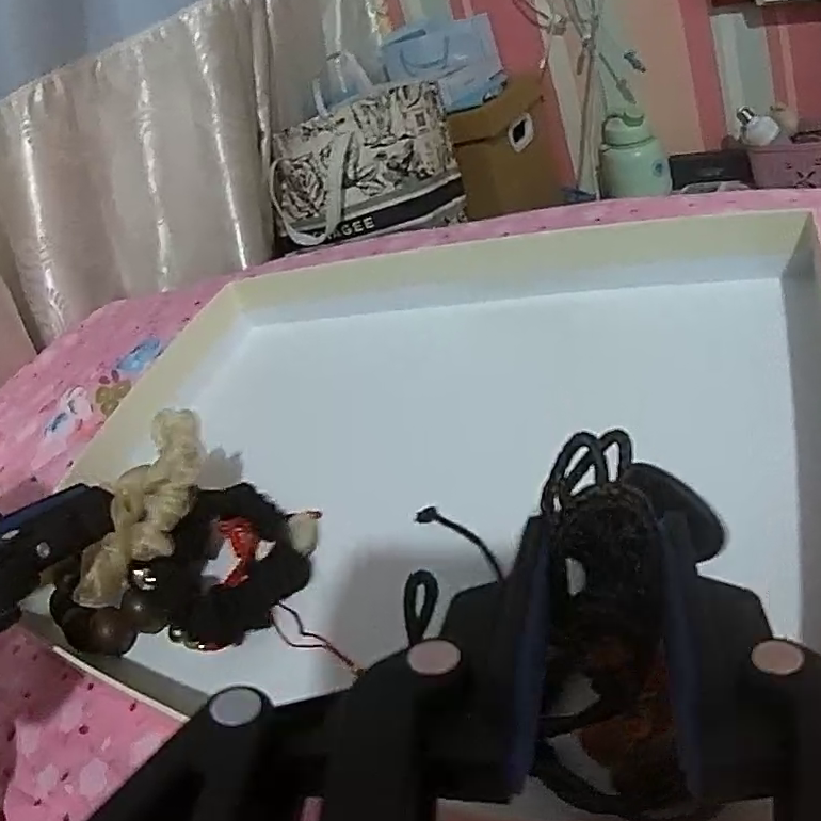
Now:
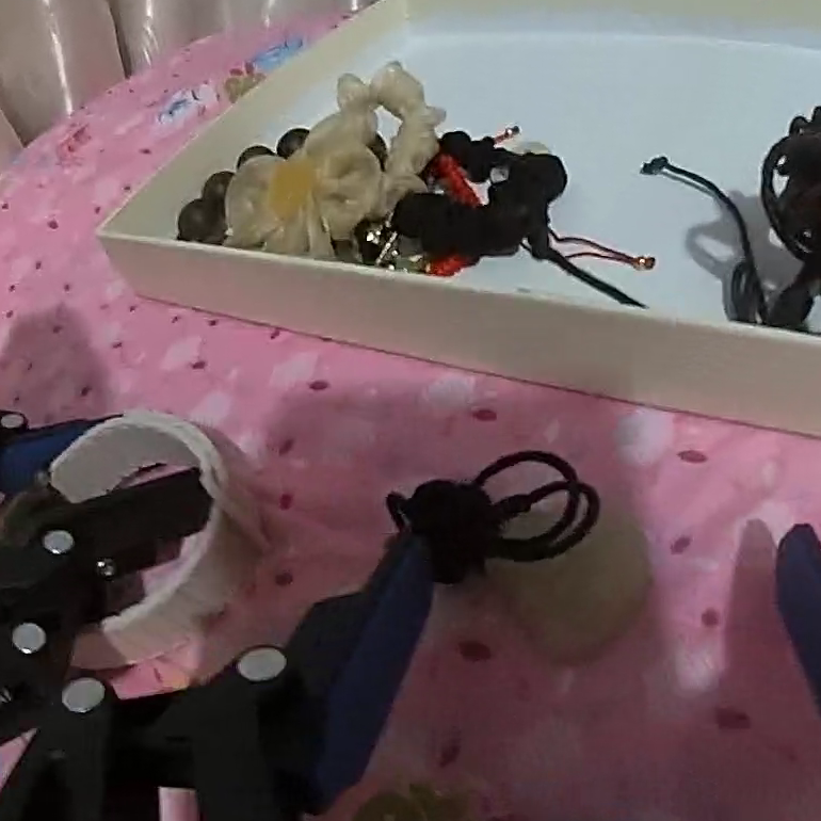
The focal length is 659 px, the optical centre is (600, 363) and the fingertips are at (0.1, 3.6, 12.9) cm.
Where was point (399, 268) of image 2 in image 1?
[182, 645]
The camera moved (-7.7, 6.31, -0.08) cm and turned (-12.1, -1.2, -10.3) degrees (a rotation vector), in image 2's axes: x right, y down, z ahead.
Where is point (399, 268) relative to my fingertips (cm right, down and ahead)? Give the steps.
Match in image 1: (182, 645)
Lens distortion: too large to triangulate
Estimated depth: about 19.0 cm
Right of the camera: about -6.0 cm
Down from the camera: about -2.9 cm
From the fingertips = (right, down, depth) - fingertips = (-6.0, -2.9, 19.0) - (0.1, 3.6, 12.9) = (-6.1, -6.5, 6.1) cm
Would closing now pinch that exact spot? no
